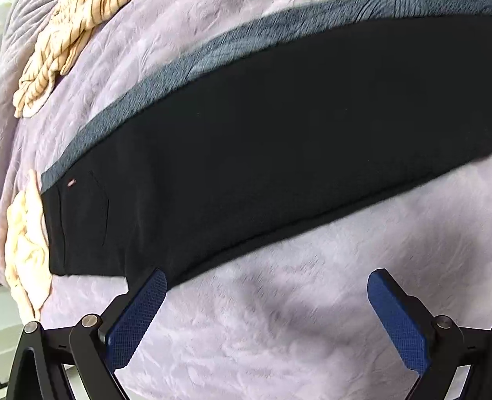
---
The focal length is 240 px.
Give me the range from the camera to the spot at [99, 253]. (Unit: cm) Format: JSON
{"result_cm": 25.6}

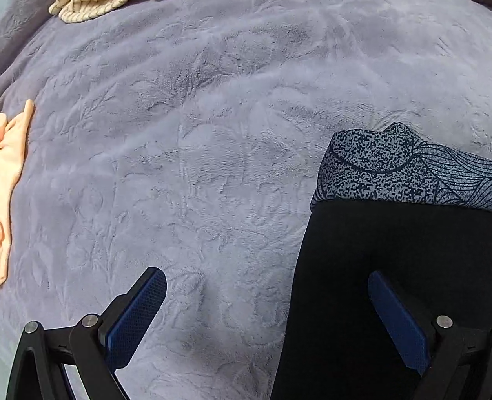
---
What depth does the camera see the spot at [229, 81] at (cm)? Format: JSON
{"result_cm": 16.5}

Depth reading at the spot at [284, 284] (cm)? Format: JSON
{"result_cm": 14.2}

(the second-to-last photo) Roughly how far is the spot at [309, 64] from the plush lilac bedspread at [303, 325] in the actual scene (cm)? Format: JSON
{"result_cm": 18.8}

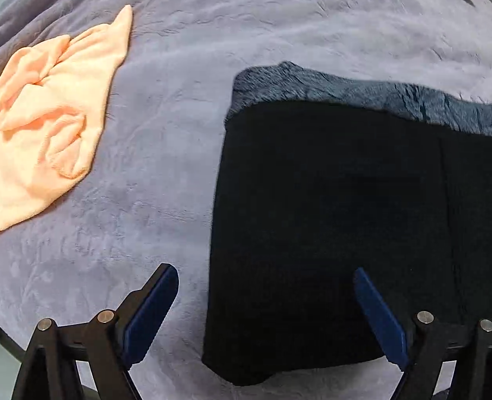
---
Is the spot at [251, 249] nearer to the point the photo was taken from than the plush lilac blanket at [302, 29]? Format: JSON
{"result": true}

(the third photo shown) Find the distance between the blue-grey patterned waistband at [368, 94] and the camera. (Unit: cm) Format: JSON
{"result_cm": 12.9}

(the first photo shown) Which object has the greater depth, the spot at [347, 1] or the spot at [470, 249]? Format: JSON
{"result": "spot at [347, 1]"}

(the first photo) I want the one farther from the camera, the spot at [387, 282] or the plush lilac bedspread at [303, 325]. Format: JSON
{"result": "plush lilac bedspread at [303, 325]"}

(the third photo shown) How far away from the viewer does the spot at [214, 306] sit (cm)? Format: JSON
{"result_cm": 13.0}

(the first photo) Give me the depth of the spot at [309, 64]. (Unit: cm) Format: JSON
{"result_cm": 15.2}

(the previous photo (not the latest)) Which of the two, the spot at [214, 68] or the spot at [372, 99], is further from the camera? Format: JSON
{"result": "spot at [214, 68]"}

